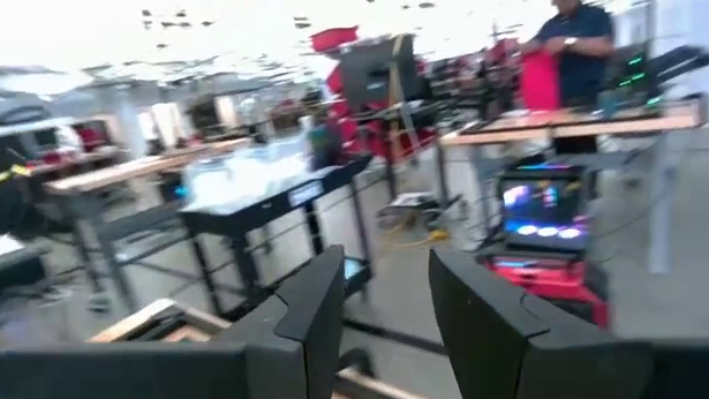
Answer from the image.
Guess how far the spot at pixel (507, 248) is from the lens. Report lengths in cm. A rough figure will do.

Depth: 253 cm.

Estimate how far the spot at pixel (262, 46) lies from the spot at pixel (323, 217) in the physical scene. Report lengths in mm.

~2385 mm

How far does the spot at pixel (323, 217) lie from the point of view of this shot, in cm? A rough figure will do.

It's 386 cm away.

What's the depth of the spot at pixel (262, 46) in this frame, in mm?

Roughly 4655 mm.

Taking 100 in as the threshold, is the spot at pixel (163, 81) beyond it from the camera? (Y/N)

Y

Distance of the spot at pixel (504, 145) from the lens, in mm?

Somewhere near 2771 mm.

